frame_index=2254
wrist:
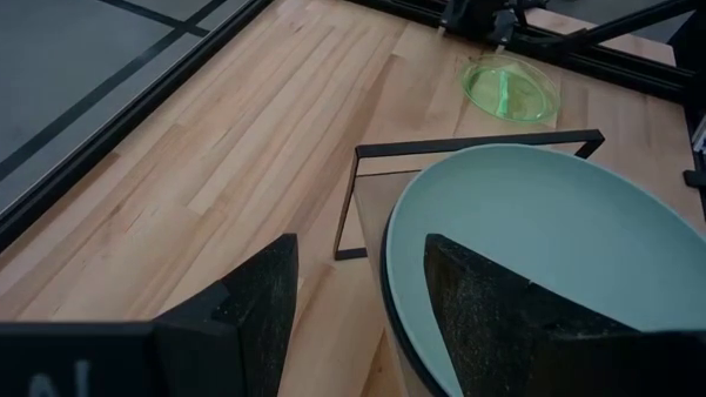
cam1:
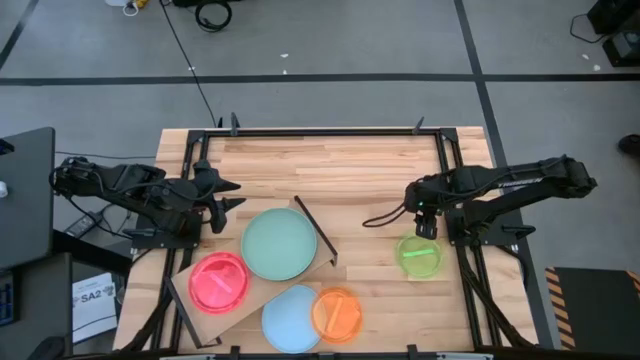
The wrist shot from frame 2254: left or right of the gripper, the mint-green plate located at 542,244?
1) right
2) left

1) right

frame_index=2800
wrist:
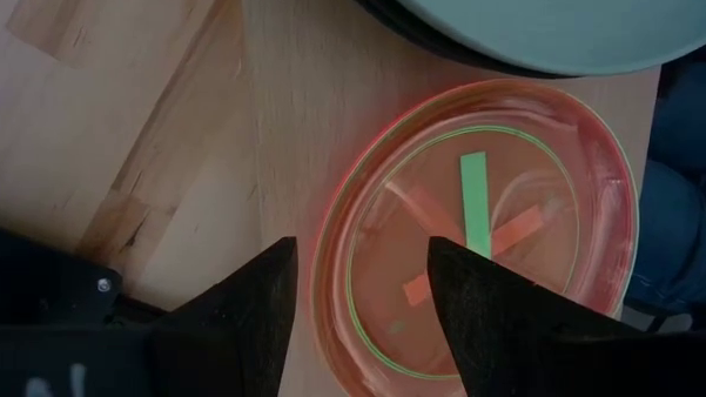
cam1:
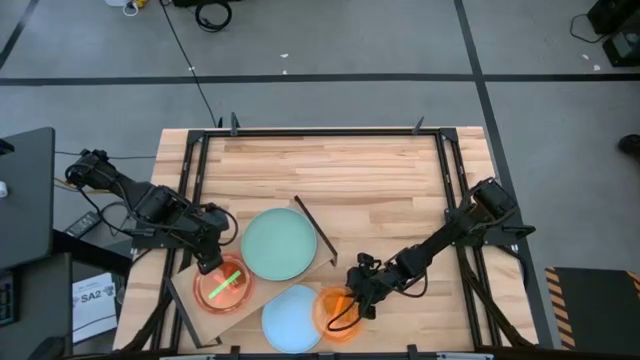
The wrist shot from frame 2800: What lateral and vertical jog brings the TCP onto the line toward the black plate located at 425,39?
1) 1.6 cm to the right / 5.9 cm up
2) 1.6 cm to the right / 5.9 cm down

1) 1.6 cm to the right / 5.9 cm up

